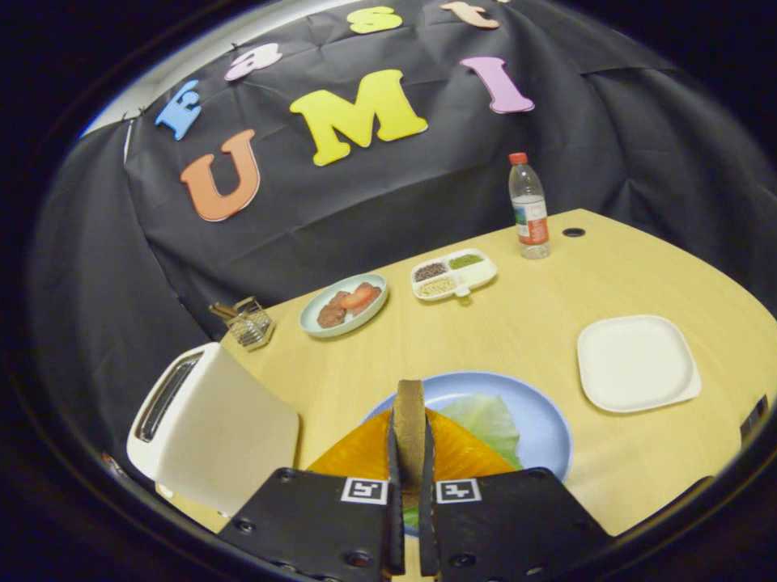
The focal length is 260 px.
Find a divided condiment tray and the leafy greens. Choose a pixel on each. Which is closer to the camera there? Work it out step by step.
Divided condiment tray: at (453, 274), depth ≈ 49.4 cm
Leafy greens: at (489, 420), depth ≈ 19.9 cm
Compare the depths: 19.9 < 49.4
Closer to the camera: leafy greens
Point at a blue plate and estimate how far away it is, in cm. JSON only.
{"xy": [541, 420], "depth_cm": 17.9}
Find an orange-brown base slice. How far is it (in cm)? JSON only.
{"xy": [460, 457], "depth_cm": 8.6}
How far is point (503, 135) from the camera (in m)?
0.623
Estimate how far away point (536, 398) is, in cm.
19.4
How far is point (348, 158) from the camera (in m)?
0.635
